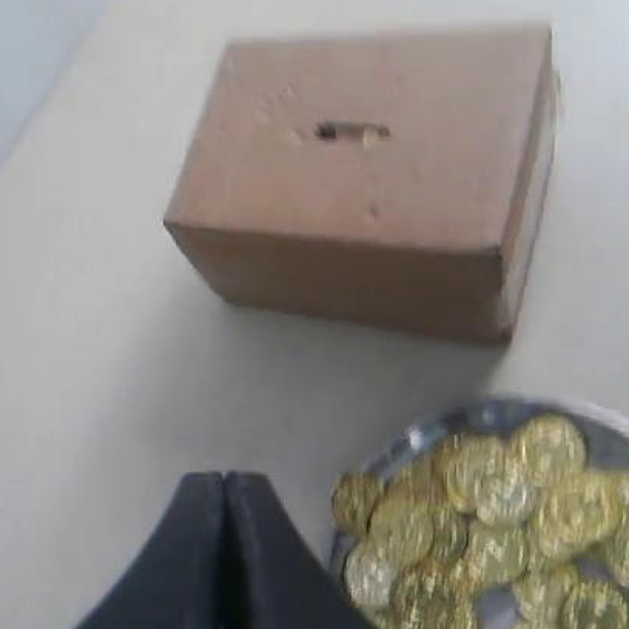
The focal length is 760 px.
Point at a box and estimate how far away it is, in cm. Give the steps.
Location: (366, 174)
Edge pixels: (337, 318), (383, 35)
Size in pixels = sqrt((383 - 337)^2 + (318 - 35)^2) = 287 px
Physical size: about 16.9 cm
Depth = focal length * physical size / size in pixels = 760 * 16.9 / 287 = 44.8 cm
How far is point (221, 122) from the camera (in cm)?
46.8
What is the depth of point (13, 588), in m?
0.51
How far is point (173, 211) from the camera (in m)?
0.45
